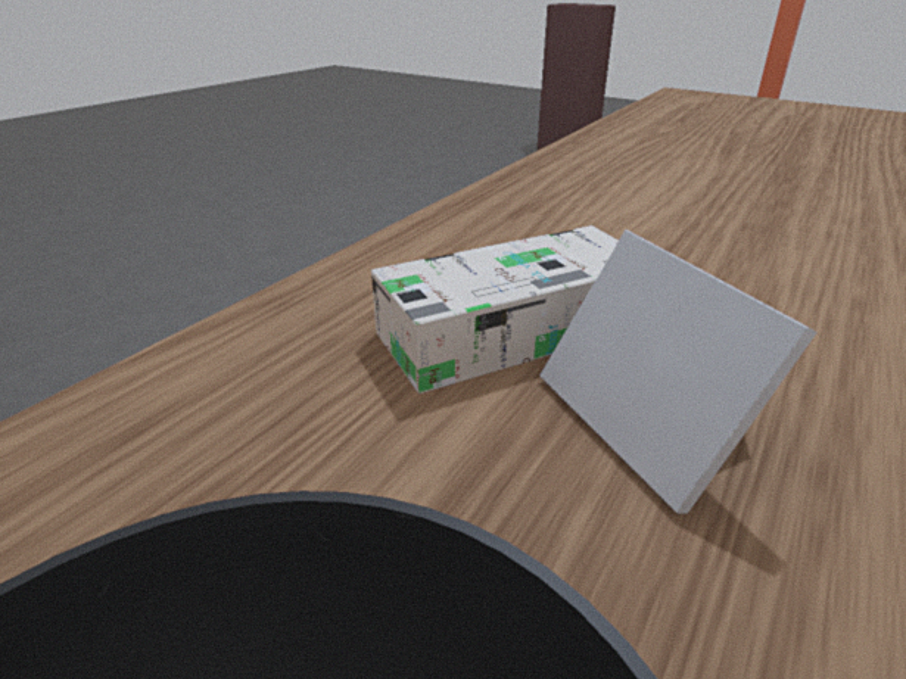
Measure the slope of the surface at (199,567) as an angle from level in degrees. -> 77 degrees
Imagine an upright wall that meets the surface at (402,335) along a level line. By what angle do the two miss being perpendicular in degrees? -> 90 degrees
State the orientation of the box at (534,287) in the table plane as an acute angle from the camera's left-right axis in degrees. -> 26 degrees
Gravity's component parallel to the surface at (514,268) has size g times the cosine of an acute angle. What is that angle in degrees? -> 90 degrees
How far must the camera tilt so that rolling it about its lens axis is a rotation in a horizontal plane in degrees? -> 57 degrees
